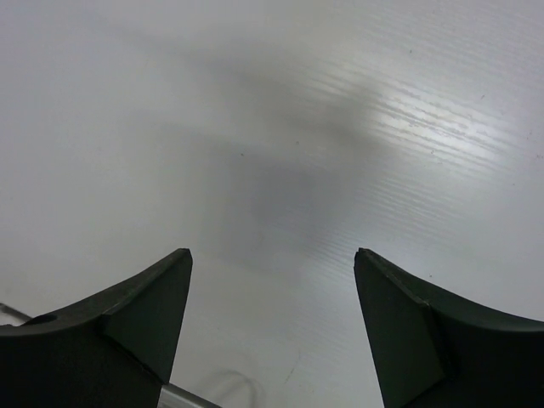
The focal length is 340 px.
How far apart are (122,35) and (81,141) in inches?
3.54

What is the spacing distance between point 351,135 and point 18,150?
27.7 cm

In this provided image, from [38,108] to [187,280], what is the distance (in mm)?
225

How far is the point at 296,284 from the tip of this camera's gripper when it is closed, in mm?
120

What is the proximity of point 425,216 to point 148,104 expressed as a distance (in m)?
0.213

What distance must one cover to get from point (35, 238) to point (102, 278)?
74 mm

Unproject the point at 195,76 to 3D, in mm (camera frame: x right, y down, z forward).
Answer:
(-57, -92, 232)

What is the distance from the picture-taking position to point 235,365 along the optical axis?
296mm

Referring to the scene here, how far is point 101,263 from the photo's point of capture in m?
0.296

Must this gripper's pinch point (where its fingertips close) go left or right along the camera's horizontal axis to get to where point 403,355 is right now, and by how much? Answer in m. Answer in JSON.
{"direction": "right", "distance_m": 0.038}

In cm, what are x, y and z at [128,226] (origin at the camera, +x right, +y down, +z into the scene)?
(-12.5, 1.5, 27.9)

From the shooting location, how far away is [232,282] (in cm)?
27.3

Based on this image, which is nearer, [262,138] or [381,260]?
[381,260]

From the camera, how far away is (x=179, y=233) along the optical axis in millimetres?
270

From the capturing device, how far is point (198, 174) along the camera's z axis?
253 millimetres

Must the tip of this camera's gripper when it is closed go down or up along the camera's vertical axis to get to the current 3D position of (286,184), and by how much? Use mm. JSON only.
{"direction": "up", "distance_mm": 38}

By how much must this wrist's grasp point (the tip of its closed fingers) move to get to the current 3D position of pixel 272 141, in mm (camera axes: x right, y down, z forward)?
(-1, -68, 85)

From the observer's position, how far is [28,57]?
0.839 ft

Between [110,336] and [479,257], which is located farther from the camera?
[479,257]

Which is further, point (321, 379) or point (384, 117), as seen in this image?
point (321, 379)

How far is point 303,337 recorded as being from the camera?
27.4cm

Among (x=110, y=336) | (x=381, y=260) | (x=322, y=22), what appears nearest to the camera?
(x=110, y=336)

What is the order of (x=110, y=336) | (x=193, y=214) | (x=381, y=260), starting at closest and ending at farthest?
(x=110, y=336)
(x=381, y=260)
(x=193, y=214)

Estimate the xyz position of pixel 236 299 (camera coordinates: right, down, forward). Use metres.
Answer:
(-0.034, 0.076, 0.276)

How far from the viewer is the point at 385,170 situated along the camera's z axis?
0.734ft

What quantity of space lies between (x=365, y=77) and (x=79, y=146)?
0.225 meters

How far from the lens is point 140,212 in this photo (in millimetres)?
273
